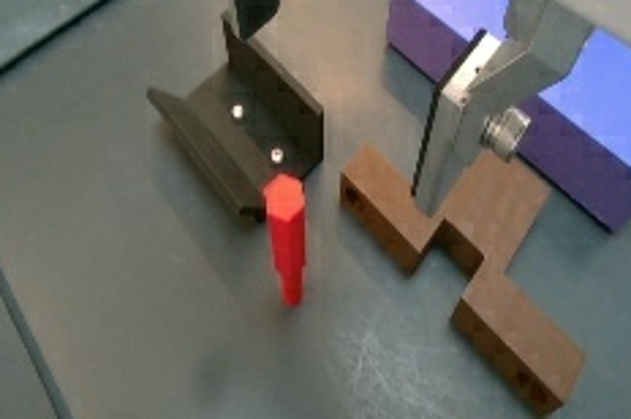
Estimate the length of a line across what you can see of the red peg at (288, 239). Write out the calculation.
Actual size ≈ 1.8 cm
Endpoints: (272, 242), (304, 238)
Size in the image = √((304 − 272)² + (242 − 238)²) = 32 px
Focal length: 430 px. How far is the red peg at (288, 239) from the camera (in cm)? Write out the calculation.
Depth = focal length × actual size ÷ size in the image = 430 × 1.8 ÷ 32 = 24.2 cm
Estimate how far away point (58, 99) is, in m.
0.39
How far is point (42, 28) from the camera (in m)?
0.41
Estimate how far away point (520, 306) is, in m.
0.27
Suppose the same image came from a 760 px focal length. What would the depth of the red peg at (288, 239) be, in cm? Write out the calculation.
Depth = focal length × actual size ÷ size in the image = 760 × 1.8 ÷ 32 = 42.8 cm
